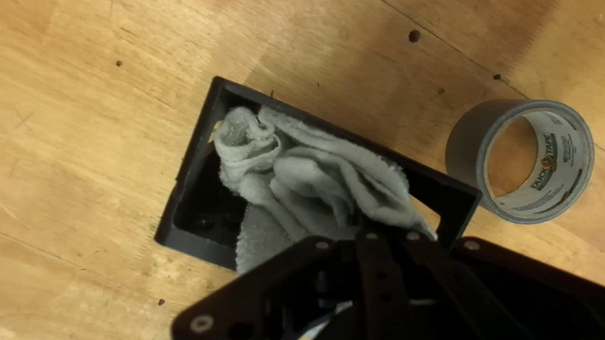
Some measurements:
Measured from the camera, pixel (201, 63) is 27 centimetres away.
A straight line from pixel (361, 247) to pixel (497, 168) would be 24 centimetres long.
In this photo, of pixel (475, 104) and pixel (361, 247), the more distant one is pixel (475, 104).
